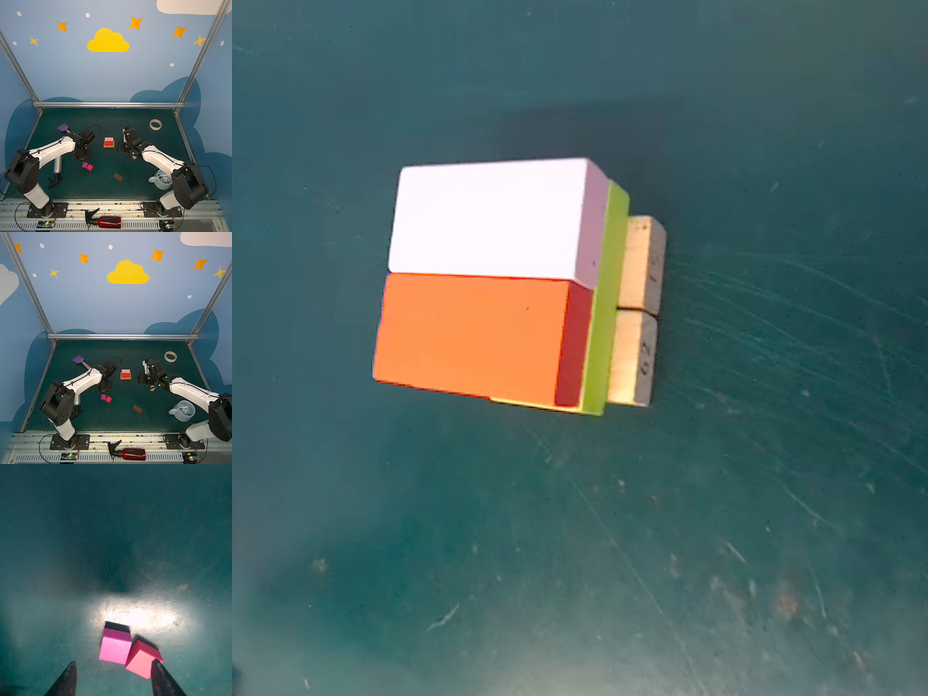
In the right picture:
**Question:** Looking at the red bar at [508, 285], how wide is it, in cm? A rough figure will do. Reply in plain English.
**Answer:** I'd estimate 3 centimeters.

